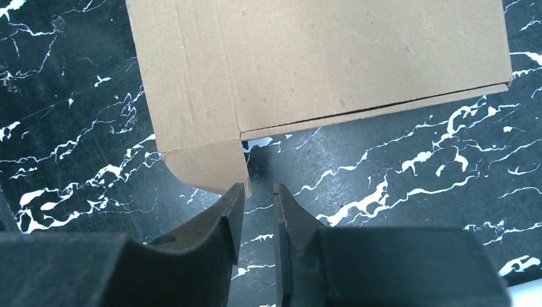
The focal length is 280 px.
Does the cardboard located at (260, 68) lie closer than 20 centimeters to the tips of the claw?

Yes.

